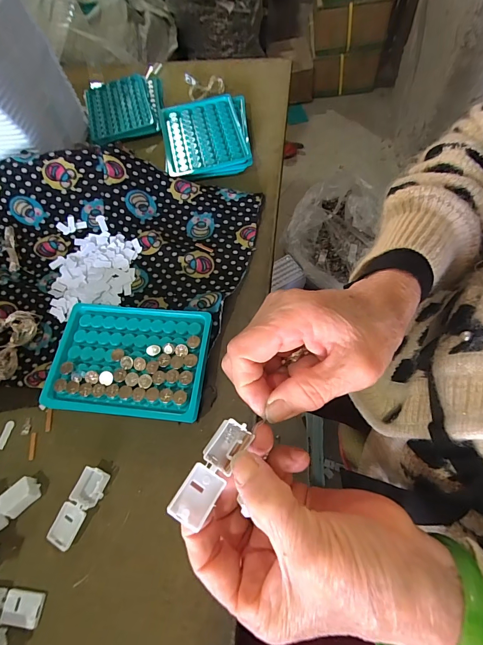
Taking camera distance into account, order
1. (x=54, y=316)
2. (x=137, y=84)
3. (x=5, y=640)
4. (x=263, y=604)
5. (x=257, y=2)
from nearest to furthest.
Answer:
(x=263, y=604) < (x=5, y=640) < (x=54, y=316) < (x=137, y=84) < (x=257, y=2)

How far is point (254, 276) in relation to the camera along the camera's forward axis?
1.126ft

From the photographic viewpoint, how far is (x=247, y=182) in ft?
1.321

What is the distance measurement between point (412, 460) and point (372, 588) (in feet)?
0.506

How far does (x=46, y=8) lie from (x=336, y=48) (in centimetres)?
116.3

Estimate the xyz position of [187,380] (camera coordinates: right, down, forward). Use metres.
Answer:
(-0.044, 0.047, 0.274)

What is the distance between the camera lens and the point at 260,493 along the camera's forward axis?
162 mm

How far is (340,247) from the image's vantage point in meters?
1.006

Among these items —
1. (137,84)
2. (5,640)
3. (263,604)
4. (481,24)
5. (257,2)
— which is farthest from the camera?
(257,2)

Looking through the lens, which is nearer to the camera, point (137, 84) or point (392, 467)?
point (392, 467)

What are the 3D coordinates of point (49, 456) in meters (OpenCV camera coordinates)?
(-0.161, 0.113, 0.283)

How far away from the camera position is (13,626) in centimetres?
23.3

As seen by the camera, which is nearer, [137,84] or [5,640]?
[5,640]

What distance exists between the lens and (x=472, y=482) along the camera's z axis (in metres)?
0.247

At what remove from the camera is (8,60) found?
12.84 inches

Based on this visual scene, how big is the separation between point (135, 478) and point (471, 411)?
24.1cm

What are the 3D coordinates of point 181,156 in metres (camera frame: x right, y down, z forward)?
(-0.072, -0.196, 0.401)

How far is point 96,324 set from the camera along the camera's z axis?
312mm

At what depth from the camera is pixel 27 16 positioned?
34.8 cm

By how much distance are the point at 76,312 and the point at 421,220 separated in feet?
0.994

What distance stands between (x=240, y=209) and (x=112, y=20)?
4.627 feet

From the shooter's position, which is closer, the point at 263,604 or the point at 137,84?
the point at 263,604

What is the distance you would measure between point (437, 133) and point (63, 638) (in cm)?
146.8
